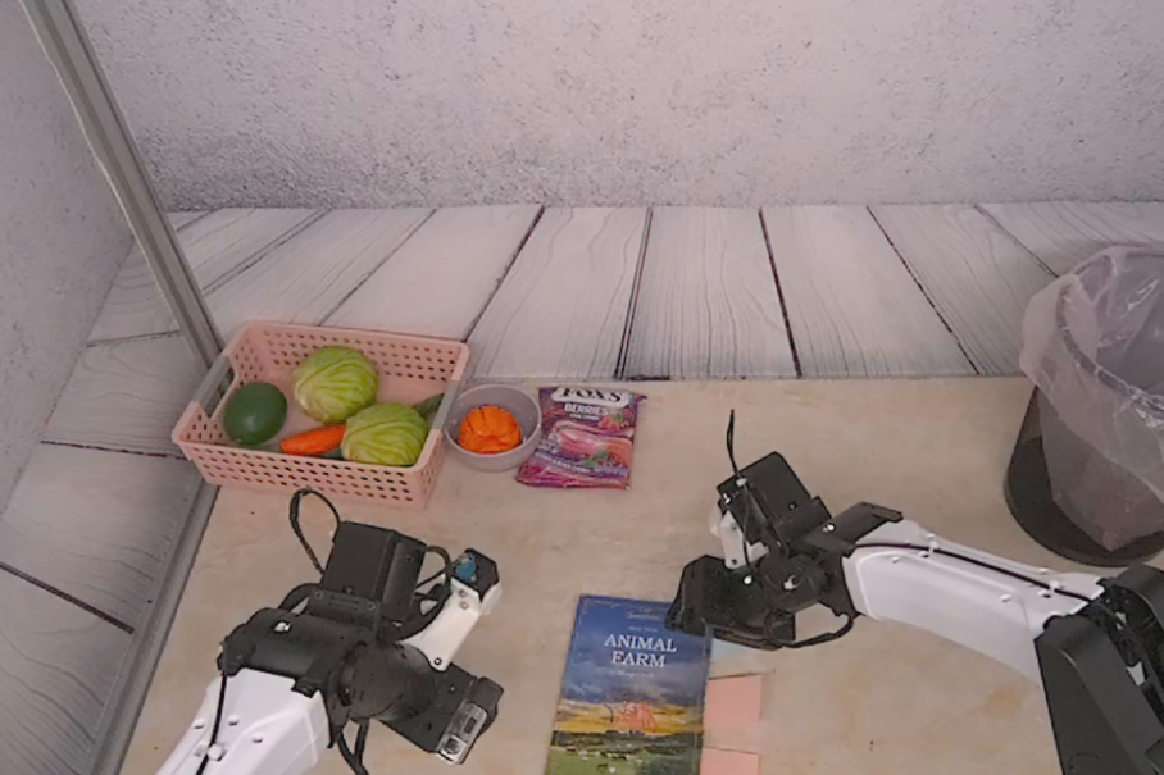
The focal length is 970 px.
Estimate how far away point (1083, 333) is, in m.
0.92
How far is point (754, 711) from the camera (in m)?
0.91
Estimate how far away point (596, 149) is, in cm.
102.9
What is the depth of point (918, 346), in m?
1.23
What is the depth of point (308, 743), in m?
0.55
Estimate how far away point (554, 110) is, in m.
0.99
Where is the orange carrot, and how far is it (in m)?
(313, 440), 1.150 m
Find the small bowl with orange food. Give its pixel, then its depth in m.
(489, 425), 1.102 m
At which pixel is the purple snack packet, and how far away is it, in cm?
(581, 438), 114.8 cm
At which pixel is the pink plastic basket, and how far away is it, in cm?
(409, 370), 121.5 cm
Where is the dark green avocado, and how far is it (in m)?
(254, 410), 1.158 m
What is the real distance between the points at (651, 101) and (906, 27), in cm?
25.6
